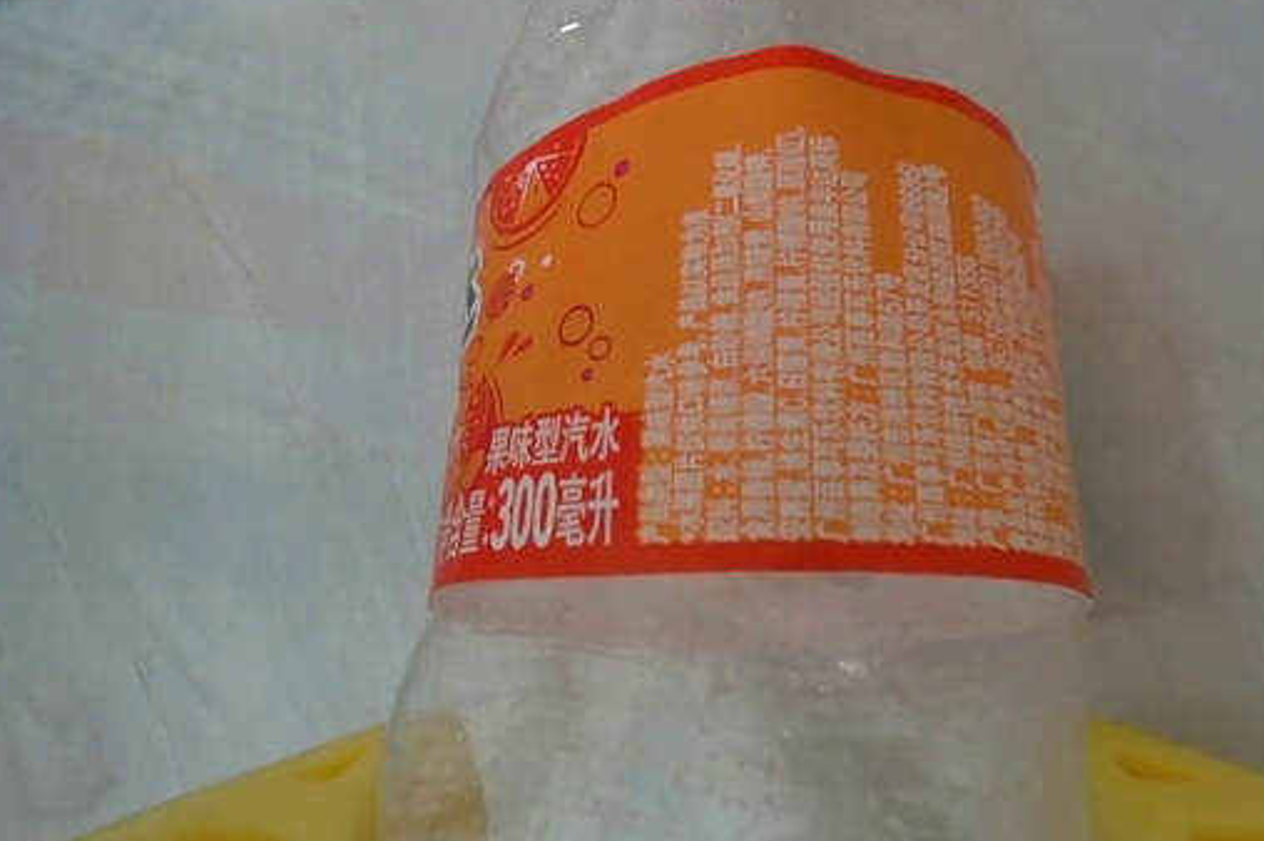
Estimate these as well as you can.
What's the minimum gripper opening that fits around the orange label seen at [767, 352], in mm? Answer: Around 51 millimeters, I'd say.
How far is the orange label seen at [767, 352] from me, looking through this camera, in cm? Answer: Looks like 7.2 centimeters.
